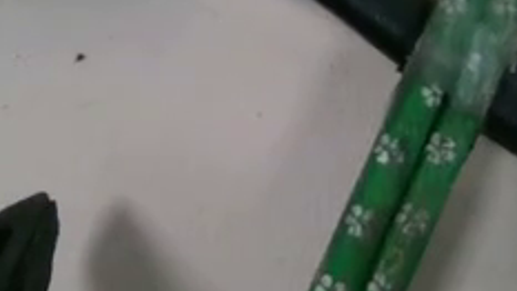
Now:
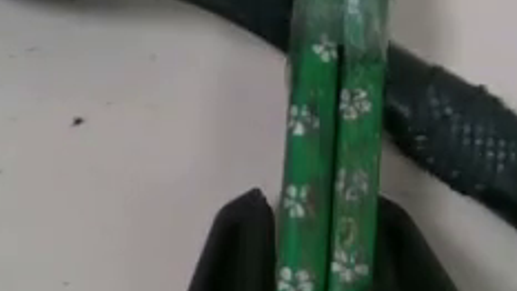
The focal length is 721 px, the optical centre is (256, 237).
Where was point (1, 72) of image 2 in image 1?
[9, 11]
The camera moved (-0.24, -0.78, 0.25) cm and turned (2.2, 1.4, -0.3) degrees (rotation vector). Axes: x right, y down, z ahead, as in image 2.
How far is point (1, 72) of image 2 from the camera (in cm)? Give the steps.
Match in image 1: (9, 11)
Lens distortion: small
Without the rotation = (9, 11) rotated by (-2.2, -1.4, 0.3) degrees = (-7, 38)
Shift in y = 38 - 72 = -34 px
Pixels from centre = 38 - 237 = -199 px
Depth = (focal length × move down - pixels from centre × move ahead) / shift = (721 × (-0.78) - (-199) × 0.25) / (-34) = (-562.38 - (-49.75)) / (-34) = -512.63 / (-34) = 15.1 cm
